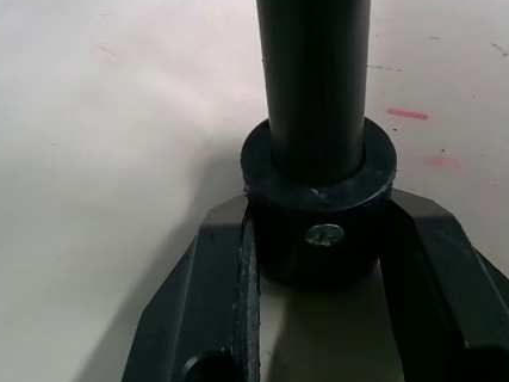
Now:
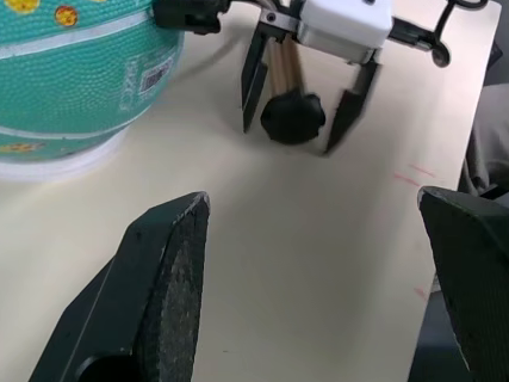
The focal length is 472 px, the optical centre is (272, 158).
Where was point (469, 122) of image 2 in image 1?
out of view
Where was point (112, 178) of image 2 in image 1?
out of view
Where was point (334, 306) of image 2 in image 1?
out of view
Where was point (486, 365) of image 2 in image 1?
on the gripper
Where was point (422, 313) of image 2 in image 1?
out of view
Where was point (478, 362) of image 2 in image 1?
on the gripper
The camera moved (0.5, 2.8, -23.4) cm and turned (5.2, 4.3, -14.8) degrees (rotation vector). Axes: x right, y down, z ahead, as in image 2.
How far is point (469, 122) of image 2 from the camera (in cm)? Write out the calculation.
In image 1: out of view, so can't triangulate
Estimated depth ~ 43.9 cm
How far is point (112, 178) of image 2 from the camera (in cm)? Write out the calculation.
In image 1: out of view, so can't triangulate
Estimated depth ~ 29.4 cm
